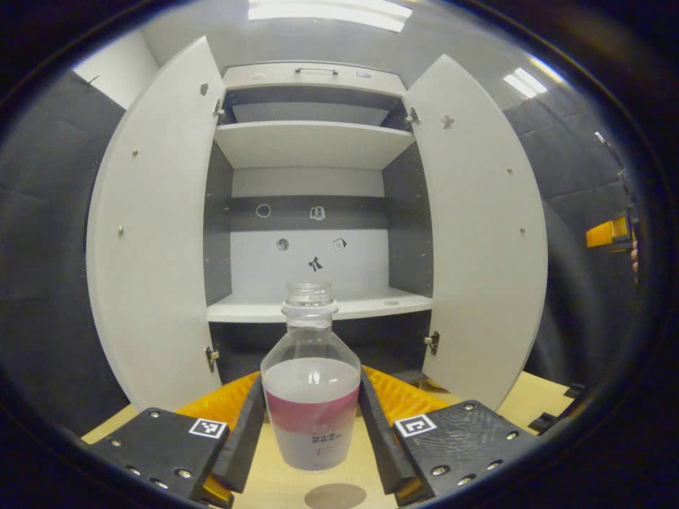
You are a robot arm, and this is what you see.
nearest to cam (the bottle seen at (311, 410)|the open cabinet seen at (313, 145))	the bottle
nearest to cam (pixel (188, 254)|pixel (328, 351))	pixel (328, 351)
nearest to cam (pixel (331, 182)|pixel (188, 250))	pixel (188, 250)
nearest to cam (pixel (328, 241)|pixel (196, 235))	pixel (196, 235)
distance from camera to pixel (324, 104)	58.4 centimeters
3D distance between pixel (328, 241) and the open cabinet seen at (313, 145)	35.1 centimeters
